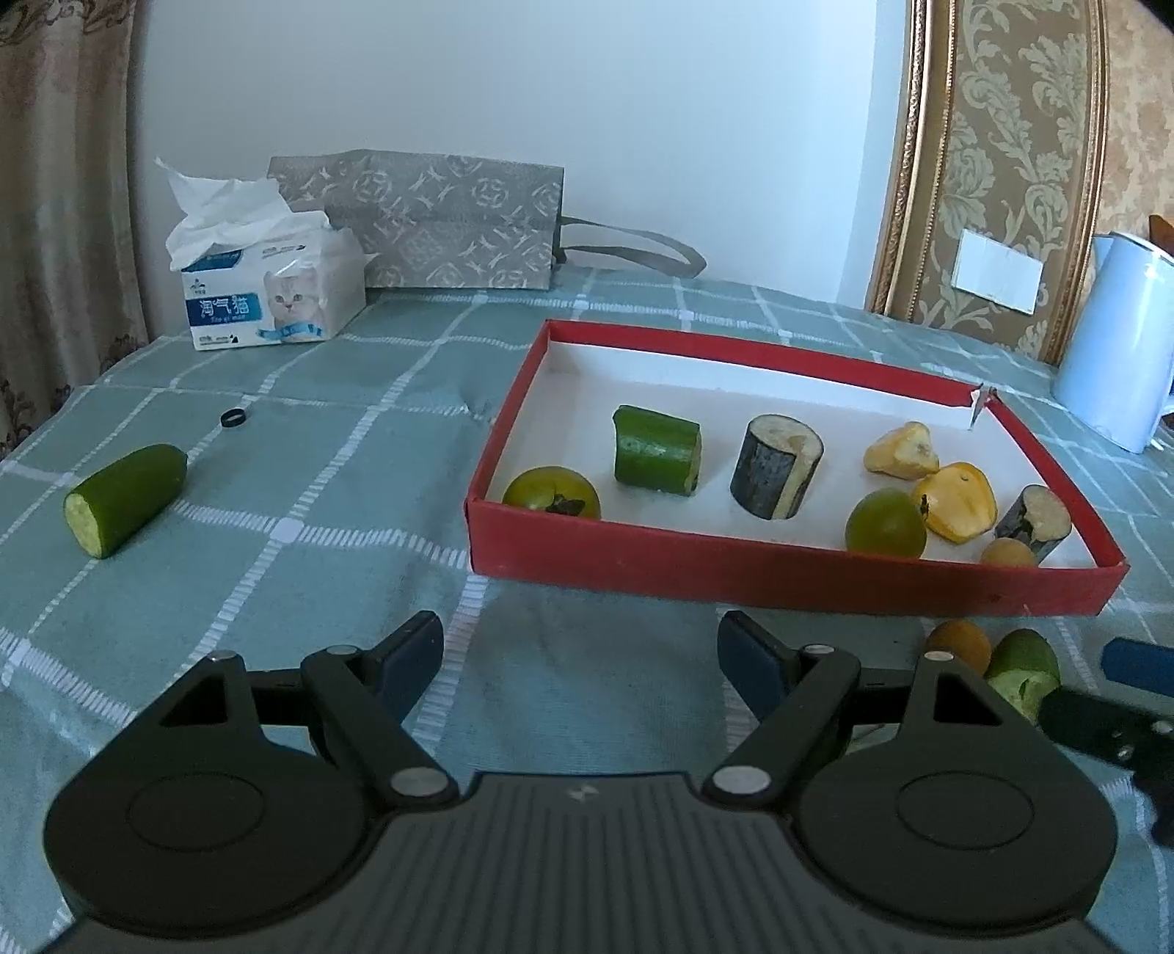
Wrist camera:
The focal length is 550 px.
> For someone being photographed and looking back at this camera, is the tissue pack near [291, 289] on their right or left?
right
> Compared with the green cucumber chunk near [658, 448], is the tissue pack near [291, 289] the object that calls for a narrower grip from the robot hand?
no
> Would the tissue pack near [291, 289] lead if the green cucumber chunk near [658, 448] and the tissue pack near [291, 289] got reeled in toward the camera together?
no
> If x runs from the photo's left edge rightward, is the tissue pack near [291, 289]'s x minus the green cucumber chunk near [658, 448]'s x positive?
no
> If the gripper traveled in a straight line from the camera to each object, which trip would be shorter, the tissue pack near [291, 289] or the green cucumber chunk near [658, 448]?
the green cucumber chunk
